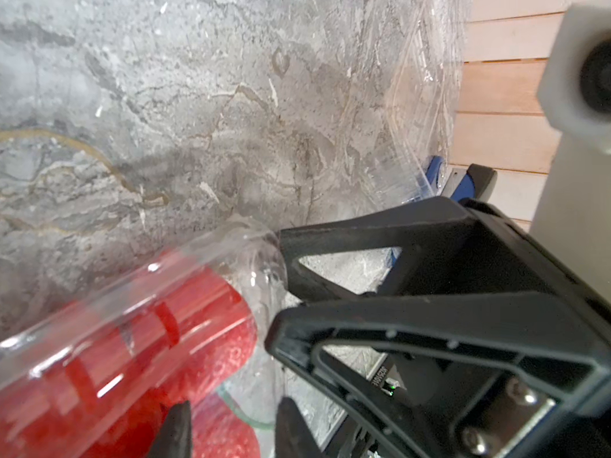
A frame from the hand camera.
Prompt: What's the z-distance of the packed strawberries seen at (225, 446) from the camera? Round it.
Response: 13cm

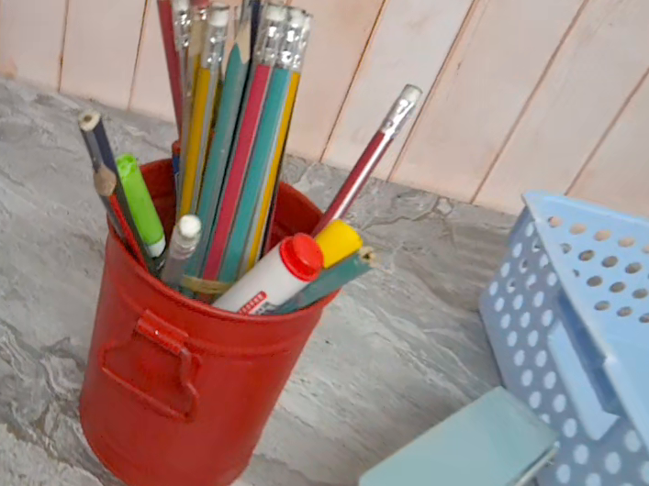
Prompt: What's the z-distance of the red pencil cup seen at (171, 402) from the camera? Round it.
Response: 23cm

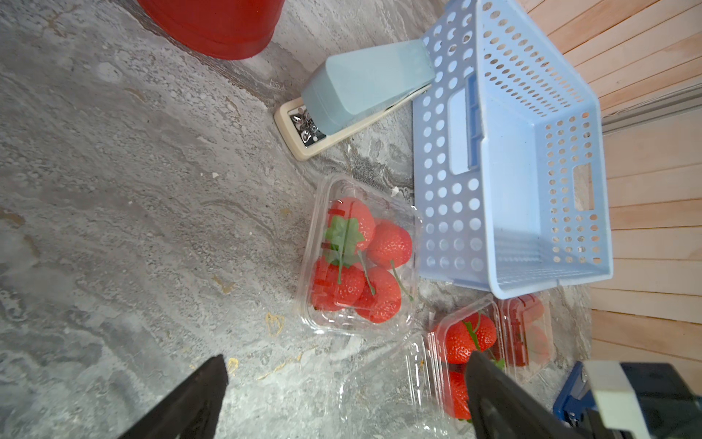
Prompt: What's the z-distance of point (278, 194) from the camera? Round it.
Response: 18cm

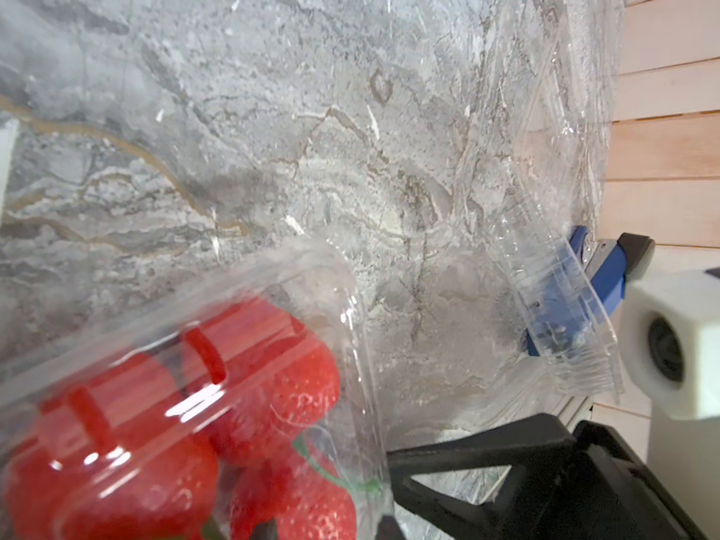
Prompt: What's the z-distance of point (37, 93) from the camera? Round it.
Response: 8cm

